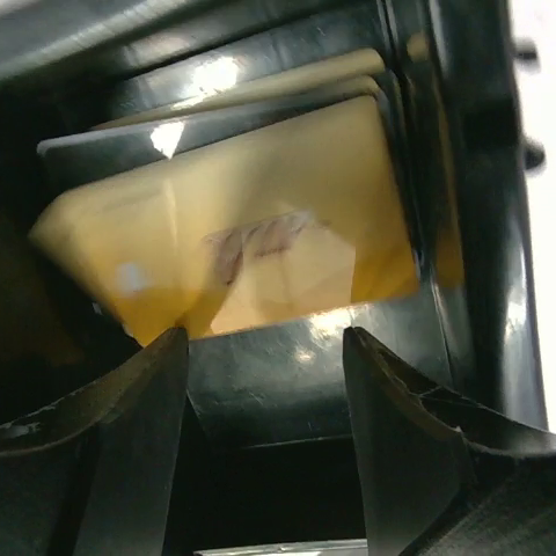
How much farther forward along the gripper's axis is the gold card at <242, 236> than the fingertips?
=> approximately 0.8 centimetres
